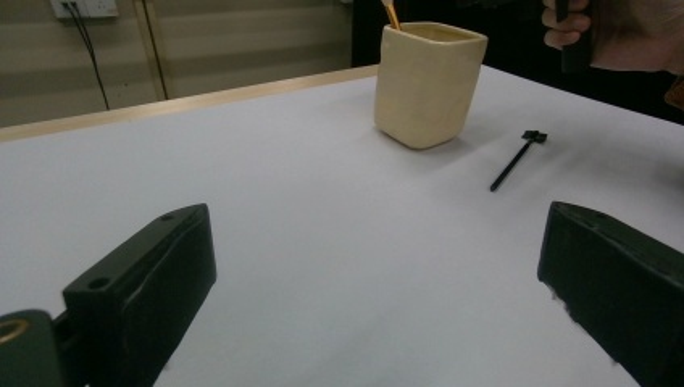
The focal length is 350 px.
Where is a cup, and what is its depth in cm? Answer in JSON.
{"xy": [433, 52], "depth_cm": 30.8}
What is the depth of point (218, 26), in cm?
139.6
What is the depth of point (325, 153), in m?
0.35
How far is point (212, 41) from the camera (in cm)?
140.6
